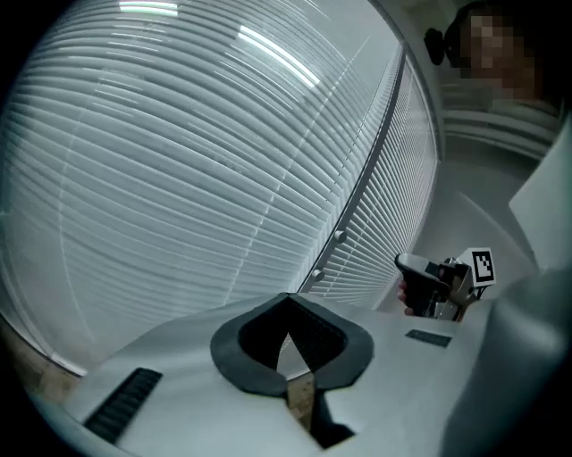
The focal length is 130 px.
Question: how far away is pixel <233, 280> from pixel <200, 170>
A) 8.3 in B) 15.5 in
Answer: A

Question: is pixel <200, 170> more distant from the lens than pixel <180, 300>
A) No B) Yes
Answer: A

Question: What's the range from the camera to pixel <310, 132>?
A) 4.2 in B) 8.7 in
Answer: B

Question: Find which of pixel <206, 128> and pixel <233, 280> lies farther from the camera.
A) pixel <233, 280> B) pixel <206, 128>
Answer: A

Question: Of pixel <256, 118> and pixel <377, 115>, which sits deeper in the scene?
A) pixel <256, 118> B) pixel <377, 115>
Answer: B

